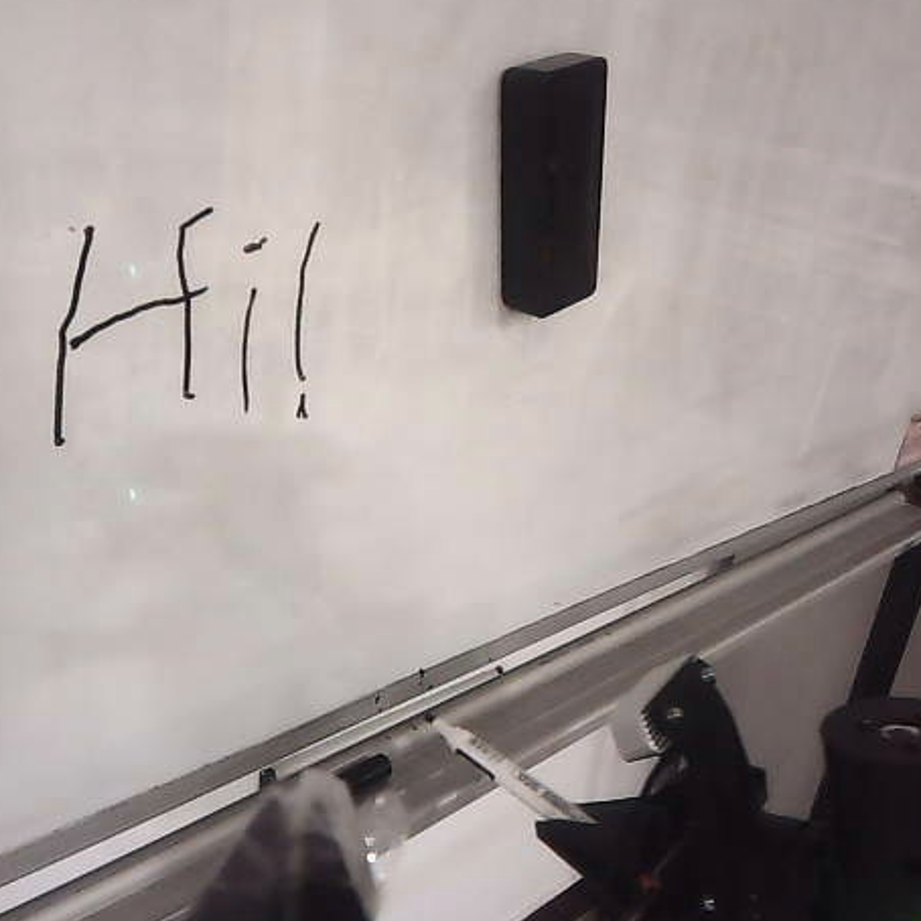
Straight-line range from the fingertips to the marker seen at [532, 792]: thirteen inches.
